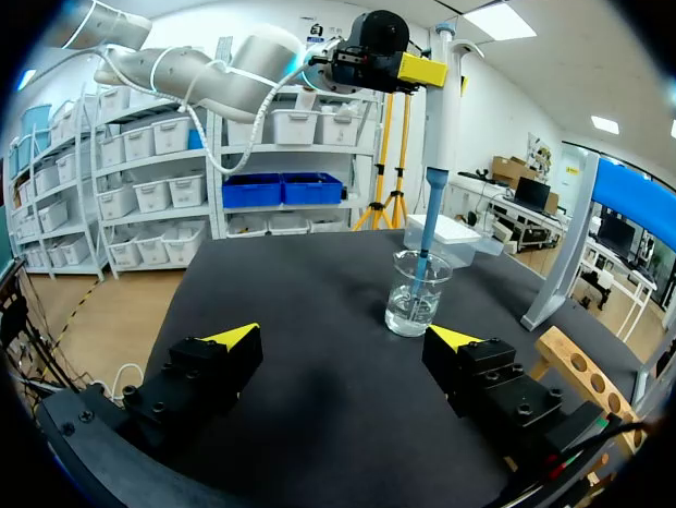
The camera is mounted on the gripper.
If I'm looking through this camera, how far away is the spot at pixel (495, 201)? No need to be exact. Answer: about 164 centimeters
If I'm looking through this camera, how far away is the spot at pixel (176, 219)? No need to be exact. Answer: about 166 centimeters
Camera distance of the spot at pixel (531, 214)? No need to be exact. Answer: about 128 centimeters
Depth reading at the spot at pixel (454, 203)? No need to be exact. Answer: about 250 centimeters
